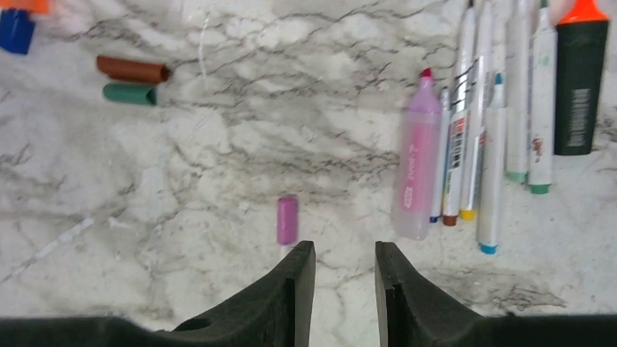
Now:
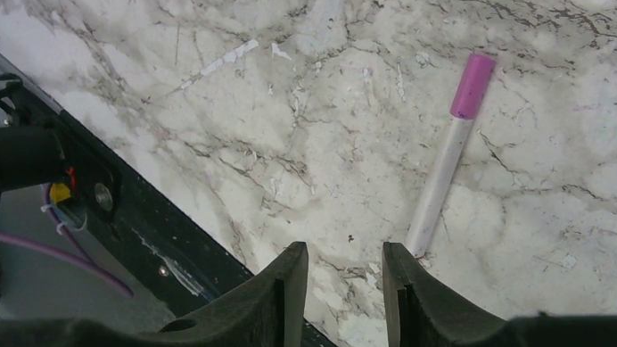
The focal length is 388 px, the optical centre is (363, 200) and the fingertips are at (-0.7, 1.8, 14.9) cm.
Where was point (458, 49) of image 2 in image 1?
[269, 196]
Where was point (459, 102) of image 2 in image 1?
[282, 231]
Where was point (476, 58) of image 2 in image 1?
[283, 200]
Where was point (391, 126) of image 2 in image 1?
[236, 259]
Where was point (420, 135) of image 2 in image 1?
[261, 260]
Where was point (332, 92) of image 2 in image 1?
[178, 245]
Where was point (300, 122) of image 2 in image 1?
[156, 275]
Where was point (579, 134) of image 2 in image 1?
[366, 233]
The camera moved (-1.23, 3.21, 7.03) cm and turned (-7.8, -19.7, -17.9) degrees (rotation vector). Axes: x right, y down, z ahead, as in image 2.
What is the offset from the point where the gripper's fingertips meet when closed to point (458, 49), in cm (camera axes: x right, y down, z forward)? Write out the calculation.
Same point in image 1: (269, 196)
Lens distortion: small
Corrected for the turn = (269, 196) rotated by (7.8, 19.7, 17.9) degrees = (416, 136)
Shift in y = 136 - 49 = 87 px
Pixels from centre = 136 - 200 = -64 px
Depth = (focal length * move down - pixels from centre * move ahead) / shift = (388 * 3.21 - (-64) * 7.03) / 87 = (1245.48 - (-449.92)) / 87 = 1695.4 / 87 = 19.5 cm
Right of the camera = (x - centre x) * depth / focal length = (458 - 363) * 19.5 / 388 = 4.8 cm
Down from the camera = (y - centre y) * depth / focal length = (49 - 200) * 19.5 / 388 = -7.6 cm
From the fingertips = (right, down, depth) - fingertips = (4.8, -7.6, 19.5) - (-0.7, 1.8, 14.9) = (5.5, -9.4, 4.6) cm
Would closing now pinch that exact spot? no
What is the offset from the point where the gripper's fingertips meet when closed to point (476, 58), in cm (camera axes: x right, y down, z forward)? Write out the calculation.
Same point in image 1: (283, 200)
Lens distortion: small
Corrected for the turn = (283, 200) rotated by (7.8, 19.7, 17.9) degrees = (428, 144)
Shift in y = 144 - 58 = 86 px
Pixels from centre = 144 - 200 = -56 px
Depth = (focal length * move down - pixels from centre * move ahead) / shift = (388 * 3.21 - (-56) * 7.03) / 86 = (1245.48 - (-393.68)) / 86 = 1639.16 / 86 = 19.1 cm
Right of the camera = (x - centre x) * depth / focal length = (476 - 363) * 19.1 / 388 = 5.6 cm
Down from the camera = (y - centre y) * depth / focal length = (58 - 200) * 19.1 / 388 = -7.0 cm
From the fingertips = (right, down, depth) - fingertips = (5.6, -7.0, 19.1) - (-0.7, 1.8, 14.9) = (6.3, -8.8, 4.2) cm
Would closing now pinch that exact spot? no
